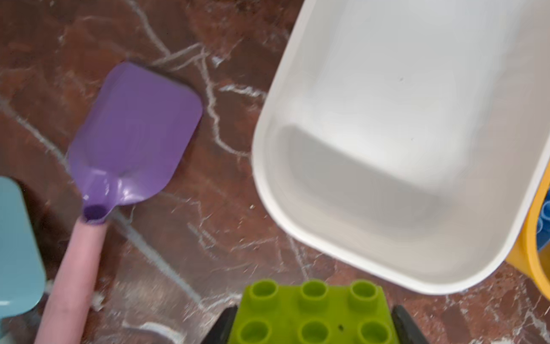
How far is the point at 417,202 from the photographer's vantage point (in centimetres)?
21.4

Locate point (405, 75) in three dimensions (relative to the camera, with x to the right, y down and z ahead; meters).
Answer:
(0.102, -0.070, 0.209)

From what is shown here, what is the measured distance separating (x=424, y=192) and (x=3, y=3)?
0.330 meters

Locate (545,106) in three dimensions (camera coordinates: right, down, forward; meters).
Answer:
(0.169, -0.038, 0.156)

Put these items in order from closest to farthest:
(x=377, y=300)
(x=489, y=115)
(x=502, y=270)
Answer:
(x=377, y=300)
(x=489, y=115)
(x=502, y=270)

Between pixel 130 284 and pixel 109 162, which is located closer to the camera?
pixel 109 162

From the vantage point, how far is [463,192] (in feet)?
0.650

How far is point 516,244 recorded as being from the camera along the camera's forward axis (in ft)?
0.543

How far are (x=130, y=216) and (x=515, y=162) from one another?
270 millimetres

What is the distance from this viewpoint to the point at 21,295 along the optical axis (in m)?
0.212

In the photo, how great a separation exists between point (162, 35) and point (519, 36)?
0.268 metres

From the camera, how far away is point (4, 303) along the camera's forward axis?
0.211 metres

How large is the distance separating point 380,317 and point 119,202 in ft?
0.590

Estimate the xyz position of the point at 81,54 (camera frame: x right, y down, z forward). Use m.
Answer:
(-0.136, -0.079, 0.224)

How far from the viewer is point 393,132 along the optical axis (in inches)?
8.37

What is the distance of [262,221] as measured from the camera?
226 millimetres

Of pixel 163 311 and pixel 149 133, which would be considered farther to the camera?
pixel 163 311

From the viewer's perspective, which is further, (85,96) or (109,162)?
(85,96)

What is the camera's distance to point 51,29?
224 mm

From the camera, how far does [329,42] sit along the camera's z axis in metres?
0.209

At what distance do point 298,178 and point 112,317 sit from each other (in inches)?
6.64

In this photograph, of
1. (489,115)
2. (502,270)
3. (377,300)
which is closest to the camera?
(377,300)

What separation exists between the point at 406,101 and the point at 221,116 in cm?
14.3
